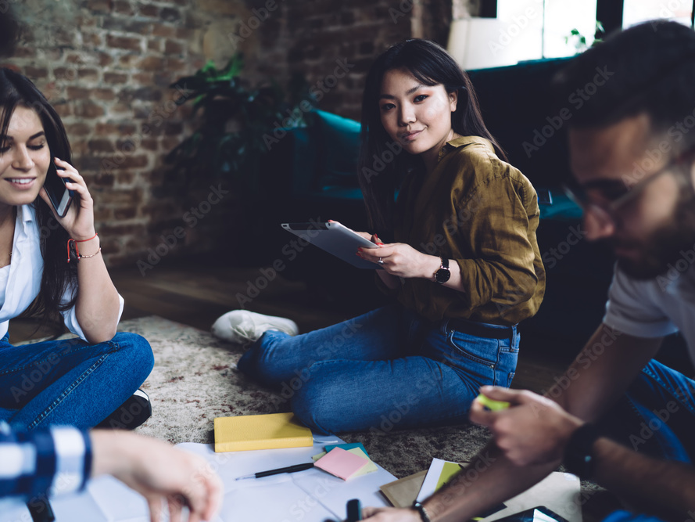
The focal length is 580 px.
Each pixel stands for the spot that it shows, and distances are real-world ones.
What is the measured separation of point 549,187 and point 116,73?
2.48m

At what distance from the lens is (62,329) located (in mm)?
1579

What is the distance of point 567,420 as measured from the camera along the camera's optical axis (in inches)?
26.0

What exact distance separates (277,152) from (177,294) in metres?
0.83

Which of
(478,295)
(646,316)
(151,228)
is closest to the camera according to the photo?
(646,316)

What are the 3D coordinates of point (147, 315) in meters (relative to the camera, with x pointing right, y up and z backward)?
(-0.83, -0.23, -2.41)

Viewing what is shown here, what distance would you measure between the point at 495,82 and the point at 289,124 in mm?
1269

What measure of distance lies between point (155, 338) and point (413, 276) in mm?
1217

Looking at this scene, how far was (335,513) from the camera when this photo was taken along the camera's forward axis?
1001 mm

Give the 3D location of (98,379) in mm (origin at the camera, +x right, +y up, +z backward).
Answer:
(-538, -255, -1254)

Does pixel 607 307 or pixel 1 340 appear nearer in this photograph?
pixel 607 307

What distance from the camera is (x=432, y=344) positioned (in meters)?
1.36

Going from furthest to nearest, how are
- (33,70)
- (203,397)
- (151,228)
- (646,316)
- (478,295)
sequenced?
(151,228) → (33,70) → (203,397) → (478,295) → (646,316)

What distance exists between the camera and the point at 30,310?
1.32 m

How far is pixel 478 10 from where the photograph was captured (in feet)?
10.9

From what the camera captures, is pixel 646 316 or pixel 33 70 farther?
pixel 33 70

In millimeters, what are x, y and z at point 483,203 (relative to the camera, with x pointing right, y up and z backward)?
(292, 124, -1239)

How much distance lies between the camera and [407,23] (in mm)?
3175

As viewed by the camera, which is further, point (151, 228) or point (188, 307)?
point (151, 228)

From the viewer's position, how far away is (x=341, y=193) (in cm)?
244

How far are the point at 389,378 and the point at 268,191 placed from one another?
157cm

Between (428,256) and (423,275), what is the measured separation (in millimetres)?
43

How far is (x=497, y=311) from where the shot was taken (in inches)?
51.0
